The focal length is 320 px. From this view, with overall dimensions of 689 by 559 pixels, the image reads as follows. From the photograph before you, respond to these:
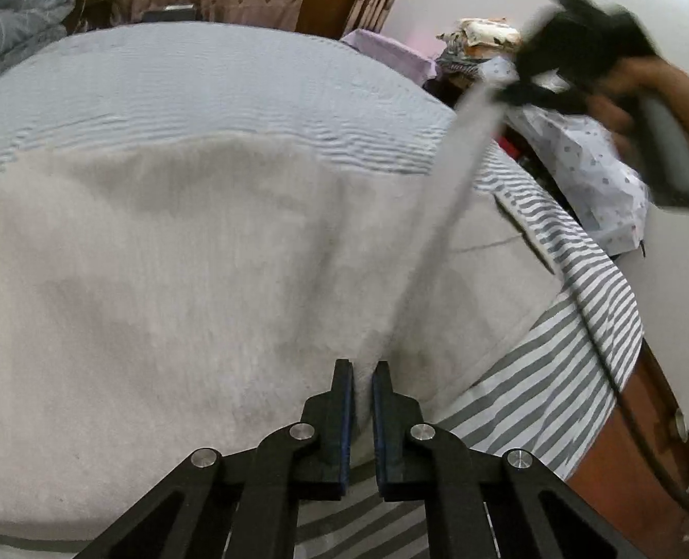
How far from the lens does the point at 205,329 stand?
0.509 feet

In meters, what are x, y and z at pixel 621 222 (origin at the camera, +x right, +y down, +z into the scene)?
(1.251, -0.275, 1.031)

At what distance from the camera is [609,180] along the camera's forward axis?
1038mm

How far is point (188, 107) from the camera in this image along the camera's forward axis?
30.9 centimetres

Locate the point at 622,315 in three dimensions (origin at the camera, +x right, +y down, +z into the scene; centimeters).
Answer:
(46.1, 5.7, 37.9)

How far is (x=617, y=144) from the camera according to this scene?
0.115 m

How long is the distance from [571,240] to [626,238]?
1.040m

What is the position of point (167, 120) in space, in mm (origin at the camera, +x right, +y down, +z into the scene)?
(-194, -173, 277)

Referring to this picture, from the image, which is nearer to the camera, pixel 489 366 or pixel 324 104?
pixel 489 366

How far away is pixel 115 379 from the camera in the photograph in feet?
0.401

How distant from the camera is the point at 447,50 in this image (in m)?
1.741

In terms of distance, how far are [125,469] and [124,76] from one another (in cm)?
54.4

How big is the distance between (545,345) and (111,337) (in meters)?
0.331

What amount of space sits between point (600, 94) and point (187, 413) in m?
0.286

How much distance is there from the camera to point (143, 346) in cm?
13.7

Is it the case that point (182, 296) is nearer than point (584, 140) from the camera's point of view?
Yes

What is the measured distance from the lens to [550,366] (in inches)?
9.24

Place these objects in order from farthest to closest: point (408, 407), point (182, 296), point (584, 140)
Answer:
point (584, 140) > point (182, 296) > point (408, 407)

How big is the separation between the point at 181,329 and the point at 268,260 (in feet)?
0.226

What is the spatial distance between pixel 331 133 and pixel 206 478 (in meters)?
0.386

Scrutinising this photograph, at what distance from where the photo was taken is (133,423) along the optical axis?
0.373 ft

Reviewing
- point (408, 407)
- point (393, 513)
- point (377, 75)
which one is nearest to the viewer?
point (408, 407)
